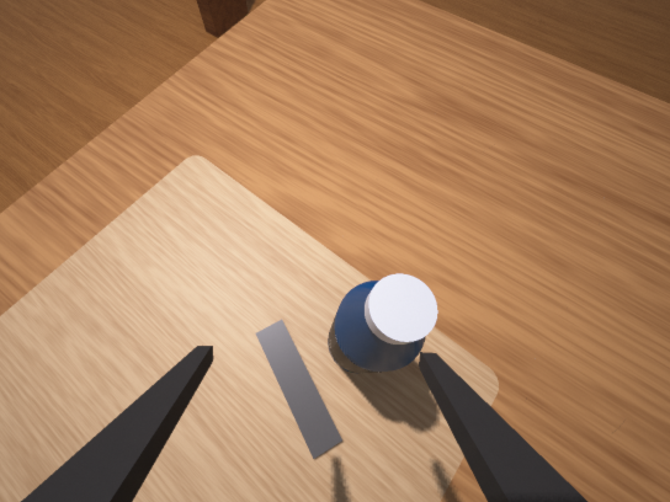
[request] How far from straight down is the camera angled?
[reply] about 22°
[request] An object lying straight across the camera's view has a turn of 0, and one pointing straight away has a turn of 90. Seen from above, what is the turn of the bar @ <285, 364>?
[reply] about 60°
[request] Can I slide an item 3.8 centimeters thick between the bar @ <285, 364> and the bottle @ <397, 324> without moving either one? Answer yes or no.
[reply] no
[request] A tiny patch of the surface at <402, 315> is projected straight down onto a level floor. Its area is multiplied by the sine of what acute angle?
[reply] about 90°
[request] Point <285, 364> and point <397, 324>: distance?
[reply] about 16.2 centimeters
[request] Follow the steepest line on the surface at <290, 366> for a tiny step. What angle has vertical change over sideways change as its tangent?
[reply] about 0°
